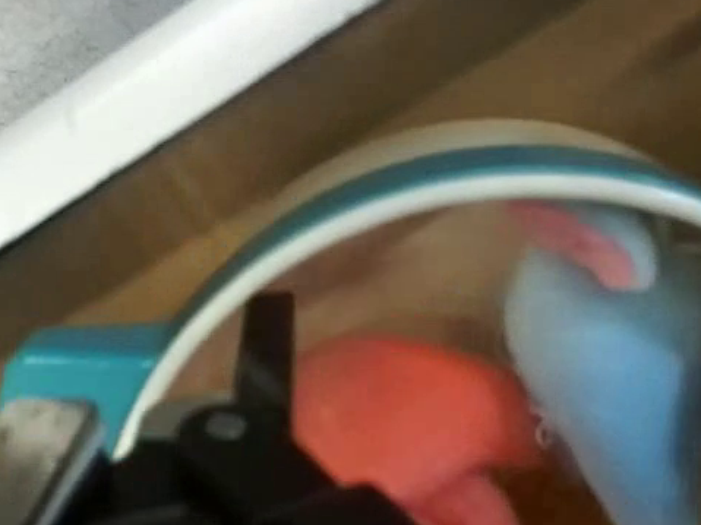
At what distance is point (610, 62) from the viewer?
0.196m

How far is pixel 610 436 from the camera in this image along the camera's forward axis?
0.156 m

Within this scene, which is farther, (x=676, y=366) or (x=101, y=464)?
(x=676, y=366)

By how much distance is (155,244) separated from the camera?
0.212 meters

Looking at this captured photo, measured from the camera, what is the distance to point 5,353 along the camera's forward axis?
21.9 cm

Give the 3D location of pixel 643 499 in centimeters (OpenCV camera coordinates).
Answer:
(4.3, 3.4, 15.8)

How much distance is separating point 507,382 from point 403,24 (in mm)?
70

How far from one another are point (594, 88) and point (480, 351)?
58 millimetres

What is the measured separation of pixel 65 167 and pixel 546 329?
0.241ft

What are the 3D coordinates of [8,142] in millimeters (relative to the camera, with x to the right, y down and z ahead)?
(-42, -15, 132)

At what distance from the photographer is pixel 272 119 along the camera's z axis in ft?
0.670

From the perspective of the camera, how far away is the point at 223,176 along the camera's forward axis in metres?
0.208

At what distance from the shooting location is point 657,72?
19.6cm

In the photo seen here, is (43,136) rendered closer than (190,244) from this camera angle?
Yes

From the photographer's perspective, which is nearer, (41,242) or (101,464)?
(101,464)

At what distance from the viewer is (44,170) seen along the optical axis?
0.132 meters

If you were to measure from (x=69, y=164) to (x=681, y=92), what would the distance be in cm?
11.7

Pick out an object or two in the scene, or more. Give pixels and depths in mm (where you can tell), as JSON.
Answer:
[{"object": "red plush toy", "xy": [403, 411], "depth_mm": 163}, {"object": "teal dish", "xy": [520, 186]}, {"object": "light blue toy", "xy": [613, 367], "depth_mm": 155}]
